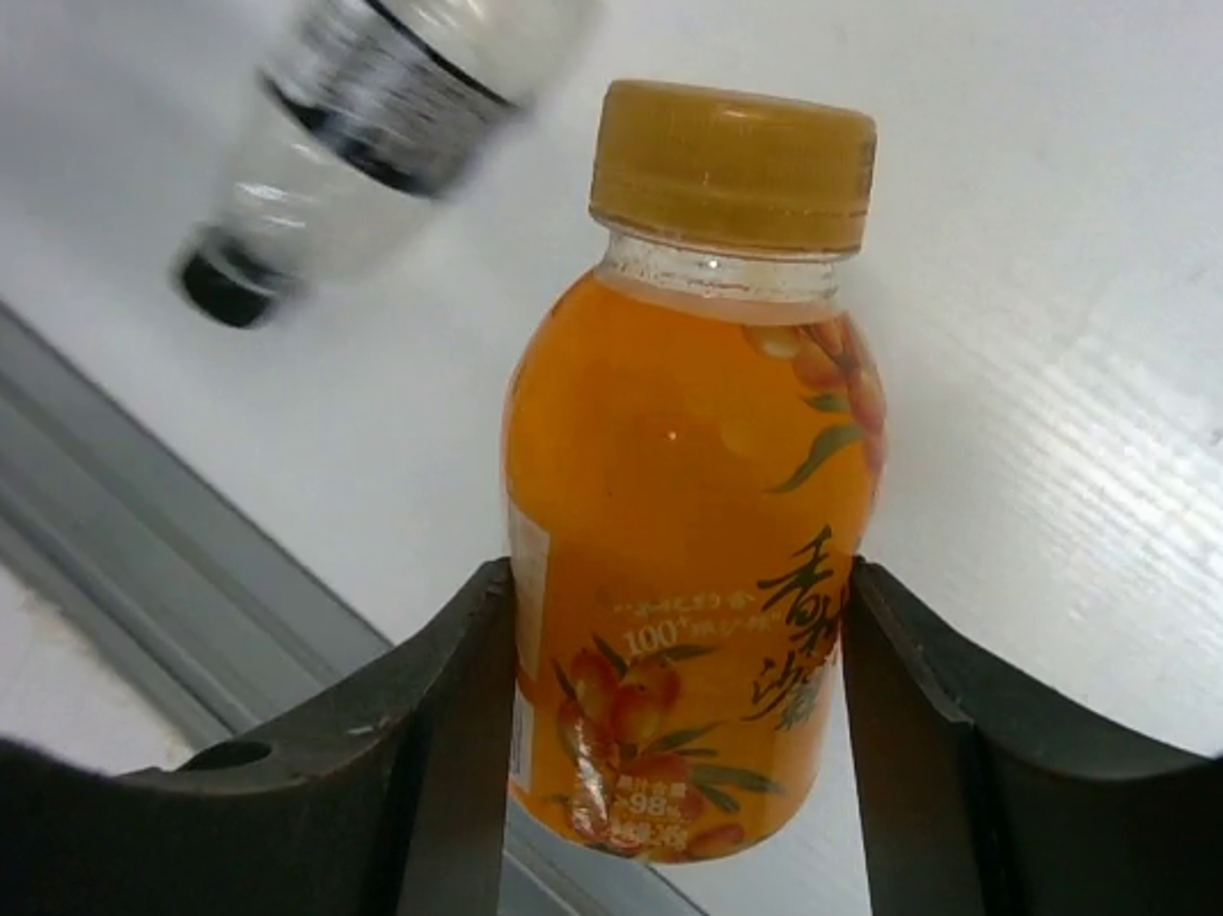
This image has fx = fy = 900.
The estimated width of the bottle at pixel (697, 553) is 57 millimeters.
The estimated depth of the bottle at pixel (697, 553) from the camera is 124 millimeters.
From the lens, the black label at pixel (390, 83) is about 240 millimeters away.
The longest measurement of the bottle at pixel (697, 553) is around 114 millimeters.
